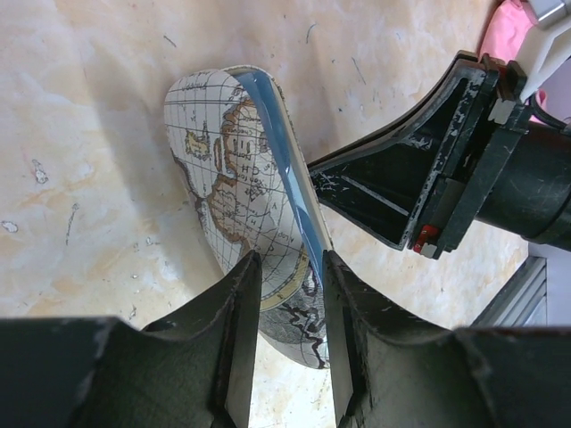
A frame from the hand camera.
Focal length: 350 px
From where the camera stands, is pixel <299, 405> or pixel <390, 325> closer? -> pixel <390, 325>
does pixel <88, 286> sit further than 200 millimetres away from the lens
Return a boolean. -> false
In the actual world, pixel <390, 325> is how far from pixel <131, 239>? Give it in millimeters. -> 145
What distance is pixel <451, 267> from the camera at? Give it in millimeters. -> 404
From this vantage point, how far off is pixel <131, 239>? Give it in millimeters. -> 176
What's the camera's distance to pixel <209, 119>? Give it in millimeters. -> 154
